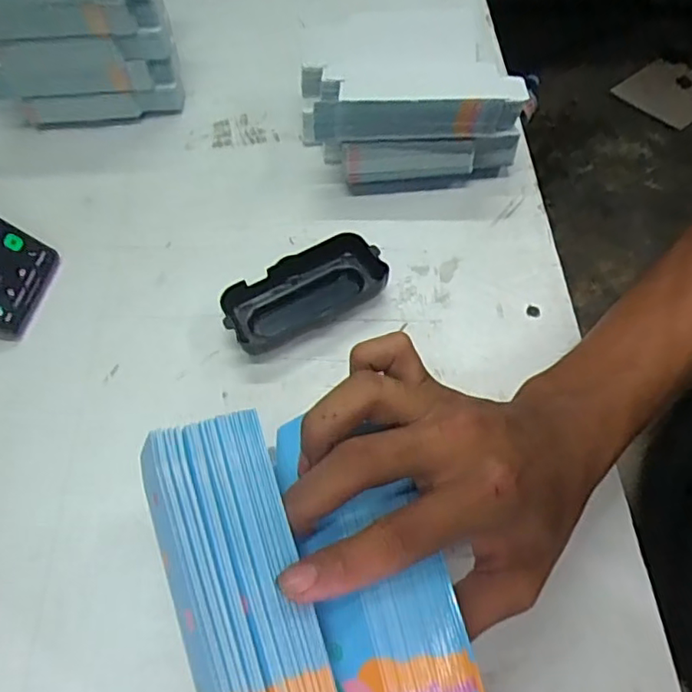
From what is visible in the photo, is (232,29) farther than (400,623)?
Yes

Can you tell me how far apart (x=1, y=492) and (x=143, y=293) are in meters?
0.163

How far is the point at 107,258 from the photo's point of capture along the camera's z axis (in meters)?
0.453

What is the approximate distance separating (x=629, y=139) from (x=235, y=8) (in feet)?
3.898

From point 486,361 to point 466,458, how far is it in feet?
0.525

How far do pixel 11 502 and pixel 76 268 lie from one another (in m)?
0.182

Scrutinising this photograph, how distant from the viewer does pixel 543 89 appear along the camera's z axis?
1509 mm

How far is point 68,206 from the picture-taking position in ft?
1.557

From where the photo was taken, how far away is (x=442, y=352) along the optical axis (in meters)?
0.385

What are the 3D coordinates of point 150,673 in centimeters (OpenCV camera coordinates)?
(-9.9, 16.6, 30.0)

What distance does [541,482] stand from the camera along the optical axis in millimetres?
236

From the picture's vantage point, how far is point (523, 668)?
0.292 meters

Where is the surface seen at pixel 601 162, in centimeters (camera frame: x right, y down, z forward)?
(61.1, -44.0, 141.5)

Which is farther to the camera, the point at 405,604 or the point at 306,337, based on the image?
the point at 306,337

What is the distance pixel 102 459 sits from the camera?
0.359 metres

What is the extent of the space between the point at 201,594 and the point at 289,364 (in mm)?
195

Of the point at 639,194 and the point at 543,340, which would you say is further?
the point at 639,194

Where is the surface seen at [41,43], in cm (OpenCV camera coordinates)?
(-24.0, -23.9, 46.7)

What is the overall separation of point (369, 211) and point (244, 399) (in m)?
0.182

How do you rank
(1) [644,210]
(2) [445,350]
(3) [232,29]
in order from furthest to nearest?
1. (1) [644,210]
2. (3) [232,29]
3. (2) [445,350]

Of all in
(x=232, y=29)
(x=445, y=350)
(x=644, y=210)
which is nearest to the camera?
(x=445, y=350)

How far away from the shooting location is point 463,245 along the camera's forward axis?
43.5 cm

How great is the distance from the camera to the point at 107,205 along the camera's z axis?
474 mm
